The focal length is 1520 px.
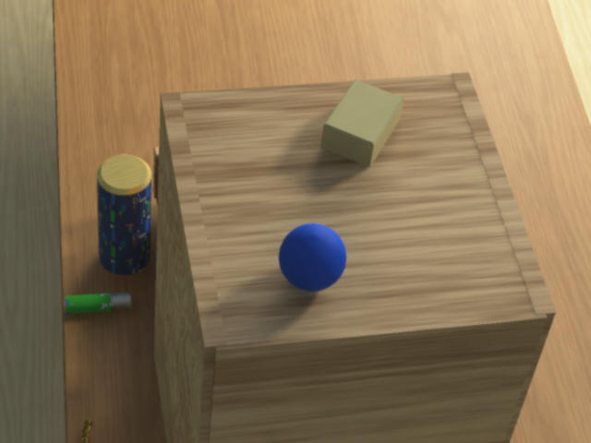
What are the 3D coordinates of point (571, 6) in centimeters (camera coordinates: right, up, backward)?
(51.6, 40.2, -283.4)

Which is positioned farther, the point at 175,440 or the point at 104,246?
the point at 104,246

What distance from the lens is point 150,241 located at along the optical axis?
154.9 centimetres

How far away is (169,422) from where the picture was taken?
1.391 meters

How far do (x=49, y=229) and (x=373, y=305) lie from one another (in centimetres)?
135.4

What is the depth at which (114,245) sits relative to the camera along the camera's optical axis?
1.518 metres

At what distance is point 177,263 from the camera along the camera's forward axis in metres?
1.199

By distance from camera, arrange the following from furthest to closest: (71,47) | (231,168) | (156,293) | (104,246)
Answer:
(71,47) > (104,246) > (156,293) > (231,168)

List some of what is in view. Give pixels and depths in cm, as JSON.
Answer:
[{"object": "block", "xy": [361, 123], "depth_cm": 118.2}, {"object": "ball", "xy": [312, 257], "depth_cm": 106.8}]

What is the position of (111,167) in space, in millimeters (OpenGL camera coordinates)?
(-179, 53, -1476)

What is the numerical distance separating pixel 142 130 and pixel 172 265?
1.567 ft

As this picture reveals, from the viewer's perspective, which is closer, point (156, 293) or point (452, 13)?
point (156, 293)

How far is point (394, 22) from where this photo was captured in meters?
1.849

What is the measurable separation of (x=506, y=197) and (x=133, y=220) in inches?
17.68

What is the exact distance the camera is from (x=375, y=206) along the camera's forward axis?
1163 millimetres

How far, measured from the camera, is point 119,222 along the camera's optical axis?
1491mm

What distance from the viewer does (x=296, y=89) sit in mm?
1239

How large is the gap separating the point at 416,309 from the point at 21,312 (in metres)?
1.272
